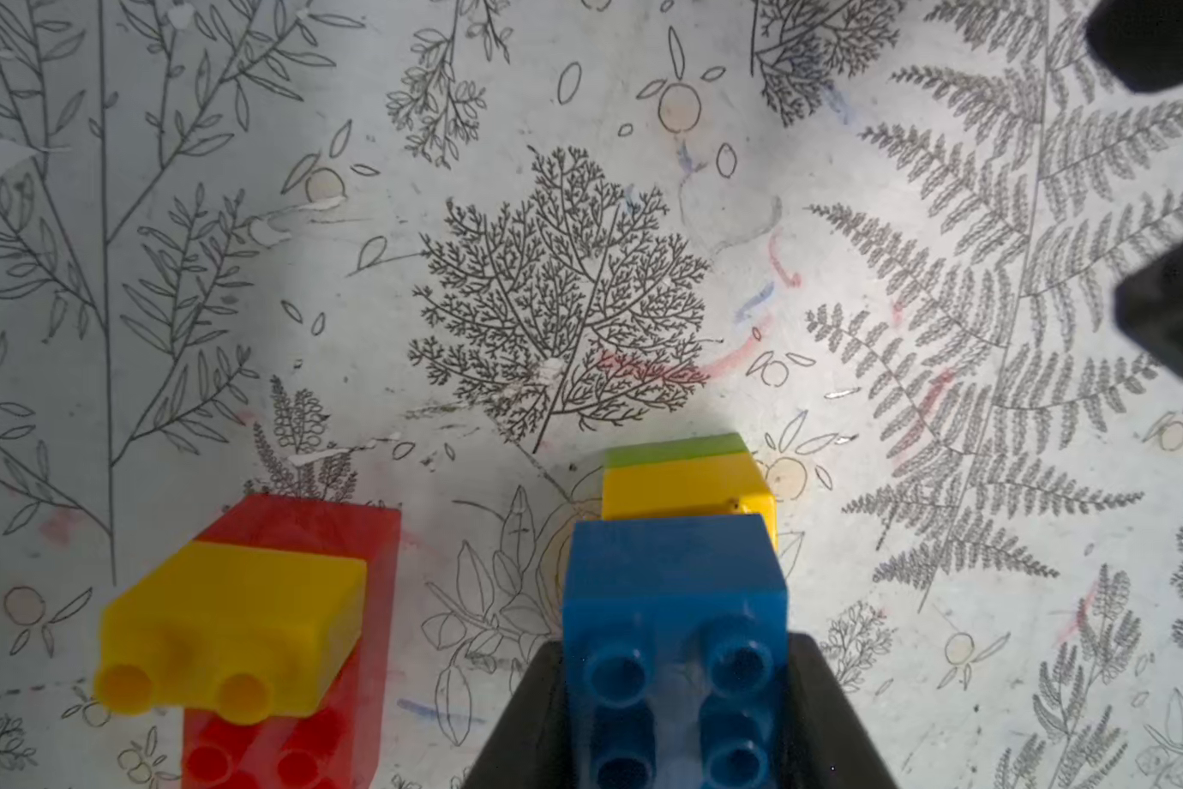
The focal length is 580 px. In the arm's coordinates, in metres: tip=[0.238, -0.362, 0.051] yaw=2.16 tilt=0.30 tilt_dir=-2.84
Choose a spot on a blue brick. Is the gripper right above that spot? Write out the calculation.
Blue brick: pixel (672, 600)
Spot straight below the gripper: (669, 662)
Error right in the image ≈ -0.001 m
Error up in the image ≈ 0.019 m
Image right, in the arm's axes = (cos(yaw), sin(yaw)) = (cos(2.16), sin(2.16)) = (-0.556, 0.831)
Image up, in the arm's axes = (-sin(yaw), cos(yaw)) = (-0.831, -0.556)
Move = error right · image right + error up · image up = -0.001 · (-0.556, 0.831) + 0.019 · (-0.831, -0.556) = (-0.015, -0.011) m
Goal = tip + move = (0.238, -0.362) + (-0.015, -0.011) = (0.223, -0.373) m
Distance to move = √((-0.015)² + (-0.011)²) = 0.019 m
Lined up (within 0.02 m)? 0.019 < 0.02, so yes
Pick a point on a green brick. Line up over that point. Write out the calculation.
Green brick: pixel (718, 443)
Spot straight below the gripper: (669, 662)
Error right in the image ≈ 0.015 m
Error up in the image ≈ 0.020 m
Image right, in the arm's axes = (cos(yaw), sin(yaw)) = (cos(2.16), sin(2.16)) = (-0.556, 0.831)
Image up, in the arm's axes = (-sin(yaw), cos(yaw)) = (-0.831, -0.556)
Move = error right · image right + error up · image up = 0.015 · (-0.556, 0.831) + 0.020 · (-0.831, -0.556) = (-0.025, 0.001) m
Goal = tip + move = (0.238, -0.362) + (-0.025, 0.001) = (0.213, -0.361) m
Distance to move = √((-0.025)² + 0.001²) = 0.025 m
Lined up before the move (within 0.02 m)? 0.025 ≥ 0.02, so no
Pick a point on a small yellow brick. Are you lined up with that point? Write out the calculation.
Small yellow brick: pixel (232, 633)
Spot straight below the gripper: (669, 662)
Error right in the image ≈ -0.068 m
Error up in the image ≈ 0.008 m
Image right, in the arm's axes = (cos(yaw), sin(yaw)) = (cos(2.16), sin(2.16)) = (-0.556, 0.831)
Image up, in the arm's axes = (-sin(yaw), cos(yaw)) = (-0.831, -0.556)
Move = error right · image right + error up · image up = -0.068 · (-0.556, 0.831) + 0.008 · (-0.831, -0.556) = (0.031, -0.061) m
Goal = tip + move = (0.238, -0.362) + (0.031, -0.061) = (0.269, -0.423) m
Distance to move = √(0.031² + (-0.061)²) = 0.068 m
Lined up (within 0.02 m)? 0.068 ≥ 0.02, so no
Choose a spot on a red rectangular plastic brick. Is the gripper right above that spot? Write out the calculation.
Red rectangular plastic brick: pixel (278, 779)
Spot straight below the gripper: (669, 662)
Error right in the image ≈ -0.075 m
Error up in the image ≈ -0.034 m
Image right, in the arm's axes = (cos(yaw), sin(yaw)) = (cos(2.16), sin(2.16)) = (-0.556, 0.831)
Image up, in the arm's axes = (-sin(yaw), cos(yaw)) = (-0.831, -0.556)
Move = error right · image right + error up · image up = -0.075 · (-0.556, 0.831) + (-0.034) · (-0.831, -0.556) = (0.070, -0.043) m
Goal = tip + move = (0.238, -0.362) + (0.070, -0.043) = (0.308, -0.405) m
Distance to move = √(0.070² + (-0.043)²) = 0.082 m
Lined up (within 0.02 m)? 0.082 ≥ 0.02, so no
